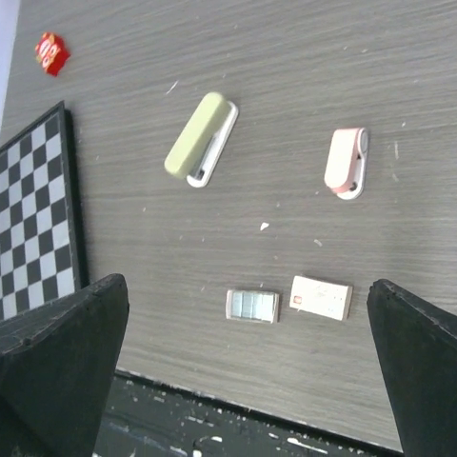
Q1. How far must the end effector move forward until its tips are level with the pink stapler (m)? Number only.
A1. 0.19

Q2. Should the end effector go left or right so it's aligned with the pink stapler?
A2. right

